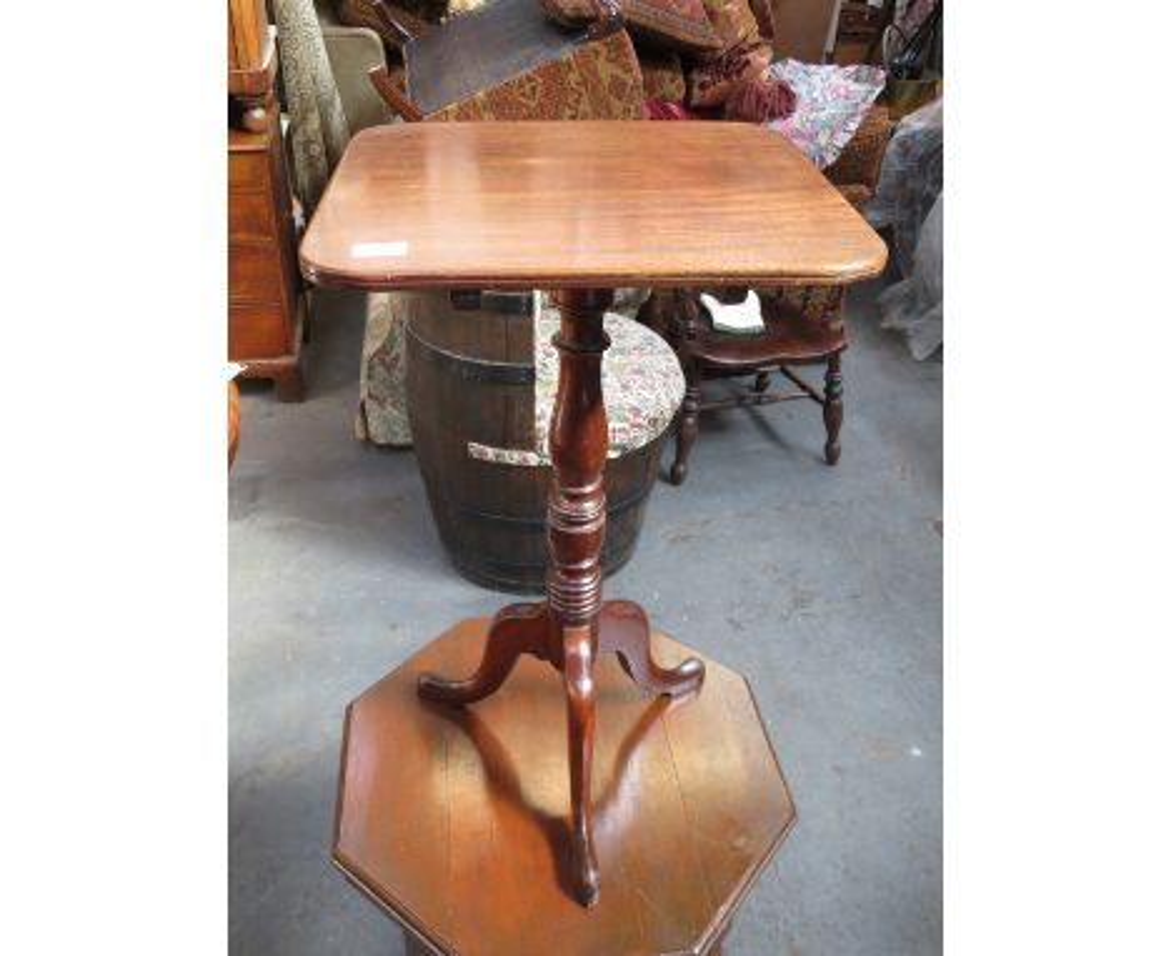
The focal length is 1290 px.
The true width of the wooden chair at (784, 326) is 0.42 m.
Relative to the camera, the dark wood furniture leg at (574, 581) sits at a depth of 1.54 m.
End to end, the wooden chair at (784, 326) spans about 0.89 m.
The real-world width of the dark wood furniture leg at (574, 581) is close to 0.33 m.
The chair seat cushion at (621, 389) measures 0.39 m across.
The actual length of the dark wood furniture leg at (574, 581) is close to 0.73 m.
Measured point to point, the chair seat cushion at (621, 389) and the wooden chair at (784, 326) are 0.69 m apart.
The nearer to the camera, of the wooden chair at (784, 326) and the chair seat cushion at (621, 389), is the chair seat cushion.
